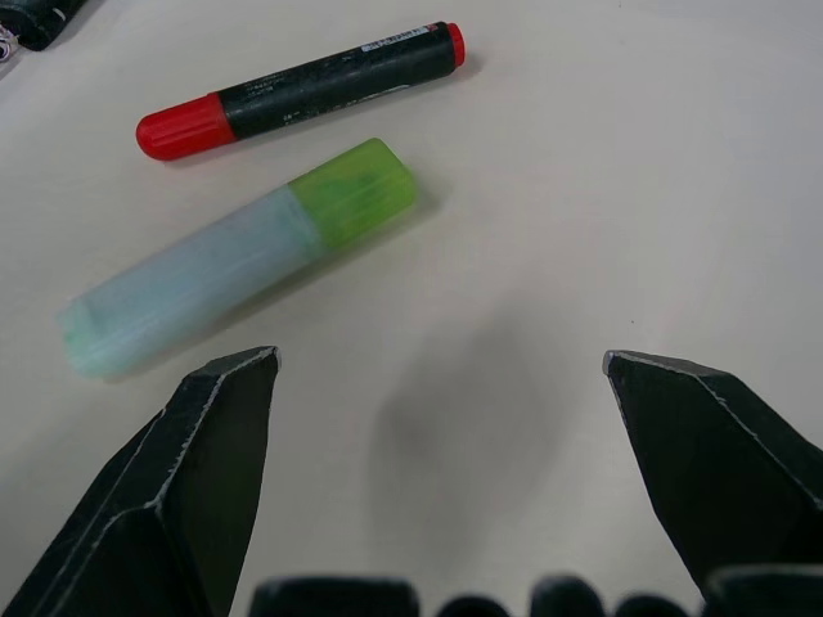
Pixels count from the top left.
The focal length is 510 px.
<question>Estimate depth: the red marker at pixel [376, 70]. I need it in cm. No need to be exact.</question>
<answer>18 centimetres or so.</answer>
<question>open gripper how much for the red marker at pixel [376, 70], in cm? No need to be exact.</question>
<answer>2 centimetres or so.</answer>
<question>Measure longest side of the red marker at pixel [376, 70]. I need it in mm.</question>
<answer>I'd guess 123 millimetres.</answer>
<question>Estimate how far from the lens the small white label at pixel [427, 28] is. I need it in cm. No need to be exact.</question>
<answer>About 19 centimetres.</answer>
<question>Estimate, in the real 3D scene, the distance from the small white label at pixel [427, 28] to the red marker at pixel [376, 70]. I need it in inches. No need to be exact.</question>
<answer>My estimate is 1 inch.</answer>
